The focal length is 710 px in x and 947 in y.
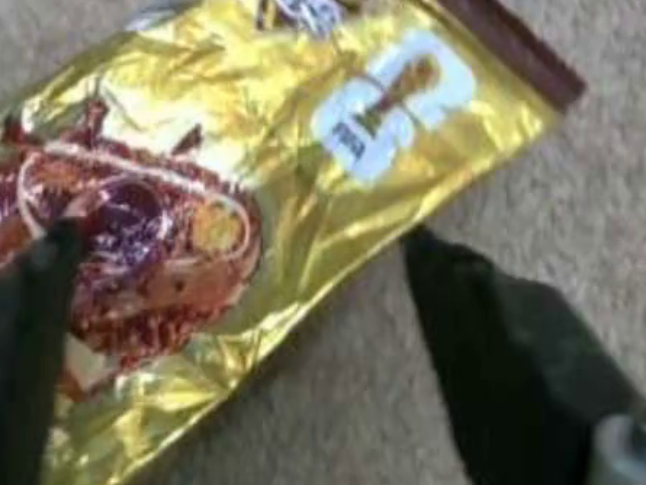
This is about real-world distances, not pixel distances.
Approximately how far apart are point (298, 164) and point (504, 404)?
0.053 meters

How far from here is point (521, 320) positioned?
0.103 m

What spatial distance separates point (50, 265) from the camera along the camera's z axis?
0.105 metres

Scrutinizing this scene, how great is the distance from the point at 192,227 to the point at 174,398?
0.024 m

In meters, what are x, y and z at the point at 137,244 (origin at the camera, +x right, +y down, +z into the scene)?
(-0.034, 0.000, 0.125)

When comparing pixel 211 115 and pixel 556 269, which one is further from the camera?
pixel 556 269

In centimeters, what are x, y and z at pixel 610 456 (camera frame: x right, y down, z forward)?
(3.1, 1.8, 8.5)

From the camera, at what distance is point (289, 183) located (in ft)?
0.443

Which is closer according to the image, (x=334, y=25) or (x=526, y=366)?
(x=526, y=366)

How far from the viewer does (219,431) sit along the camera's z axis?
5.22 inches

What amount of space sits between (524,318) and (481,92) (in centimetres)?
5.7

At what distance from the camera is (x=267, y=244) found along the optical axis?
131mm

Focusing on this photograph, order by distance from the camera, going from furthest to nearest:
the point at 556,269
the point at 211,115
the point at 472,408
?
1. the point at 556,269
2. the point at 211,115
3. the point at 472,408

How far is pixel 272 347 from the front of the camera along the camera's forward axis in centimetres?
12.7

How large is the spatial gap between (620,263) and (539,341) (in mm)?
76

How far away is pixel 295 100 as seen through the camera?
0.141 m

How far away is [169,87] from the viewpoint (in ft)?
0.446

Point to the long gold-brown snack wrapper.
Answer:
[195,144]
